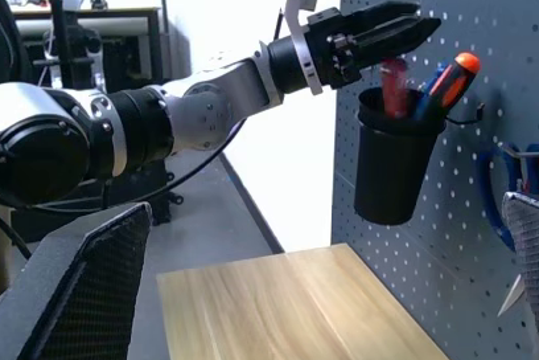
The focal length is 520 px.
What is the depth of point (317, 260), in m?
0.75
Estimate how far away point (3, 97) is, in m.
0.35
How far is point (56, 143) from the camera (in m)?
0.34
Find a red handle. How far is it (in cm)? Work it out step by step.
Position in the image: (395, 85)
Edges: (392, 60), (396, 117)
Apparent size = sqrt((396 - 392)^2 + (117 - 60)^2) = 57 px
Real size ≈ 4.9 cm
Depth = focal length * real size / apparent size = 520 * 4.9 / 57 = 44.7 cm
